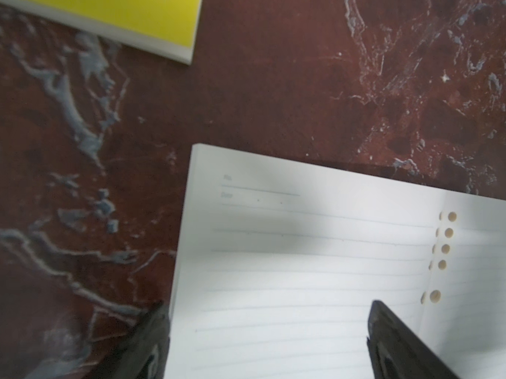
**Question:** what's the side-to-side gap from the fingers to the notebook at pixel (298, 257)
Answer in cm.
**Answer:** Right: 1.4 cm.

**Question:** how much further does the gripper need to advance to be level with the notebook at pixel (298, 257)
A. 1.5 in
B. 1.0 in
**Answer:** B

